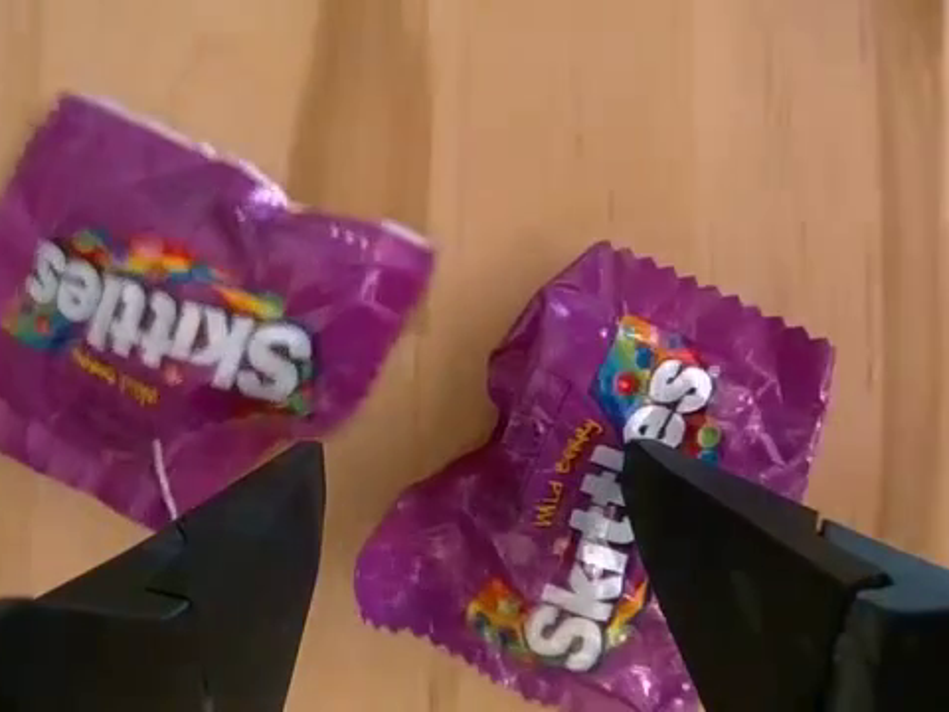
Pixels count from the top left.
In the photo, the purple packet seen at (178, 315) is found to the left of the gripper.
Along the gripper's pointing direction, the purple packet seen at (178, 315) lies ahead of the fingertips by 1.6 cm.
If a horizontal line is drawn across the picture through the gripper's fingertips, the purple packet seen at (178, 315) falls above it.
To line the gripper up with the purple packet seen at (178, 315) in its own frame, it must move 2.2 cm up.
